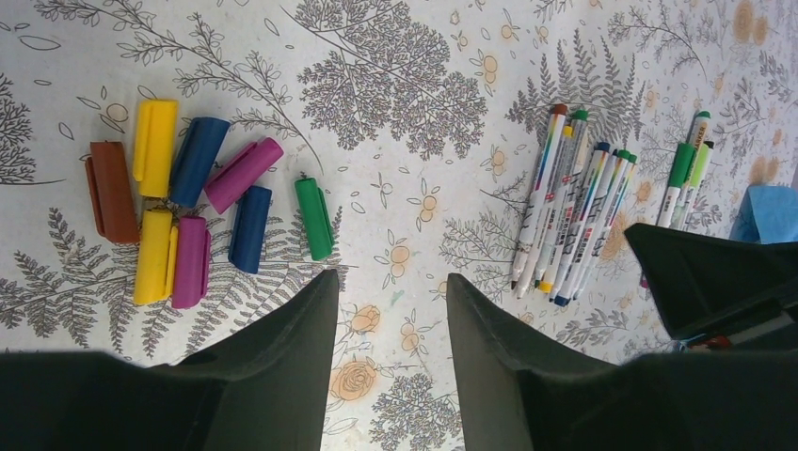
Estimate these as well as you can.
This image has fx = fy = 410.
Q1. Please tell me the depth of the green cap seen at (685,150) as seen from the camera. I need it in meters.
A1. about 0.37 meters

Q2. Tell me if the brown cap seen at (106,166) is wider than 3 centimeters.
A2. no

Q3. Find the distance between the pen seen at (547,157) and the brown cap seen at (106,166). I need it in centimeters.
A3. about 25 centimeters

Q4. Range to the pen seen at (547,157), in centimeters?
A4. about 28 centimeters

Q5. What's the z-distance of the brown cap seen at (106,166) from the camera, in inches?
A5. about 6 inches

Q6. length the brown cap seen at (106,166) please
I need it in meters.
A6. about 0.04 meters

